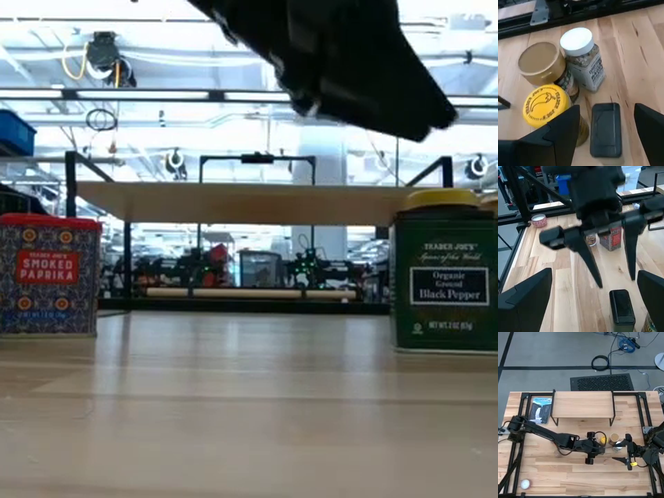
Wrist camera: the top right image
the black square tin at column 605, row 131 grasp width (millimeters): 31
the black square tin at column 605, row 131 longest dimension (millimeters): 56
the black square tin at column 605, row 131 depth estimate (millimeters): 152
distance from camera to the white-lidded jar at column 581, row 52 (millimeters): 195
